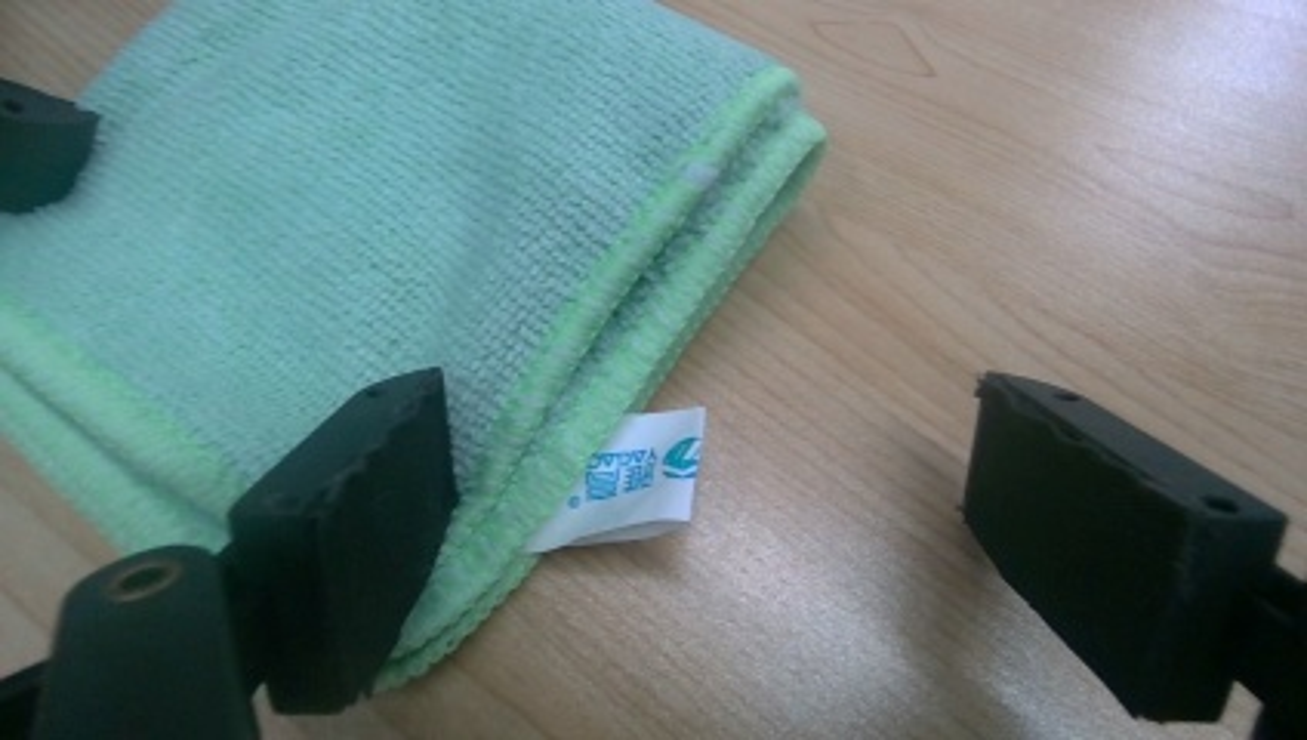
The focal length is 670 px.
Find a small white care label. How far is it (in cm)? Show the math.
Pixel: (627, 504)
Edges: (610, 442), (622, 539)
Size in pixels = sqrt((622 - 610)**2 + (539 - 442)**2) = 98 px
Actual size ~ 1.5 cm
Distance = focal length * actual size / size in pixels = 670 * 1.5 / 98 = 10.3 cm
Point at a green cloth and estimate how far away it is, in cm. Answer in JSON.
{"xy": [470, 189], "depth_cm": 10.4}
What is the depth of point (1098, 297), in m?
0.122
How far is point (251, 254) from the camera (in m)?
0.103
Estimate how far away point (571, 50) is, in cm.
11.1
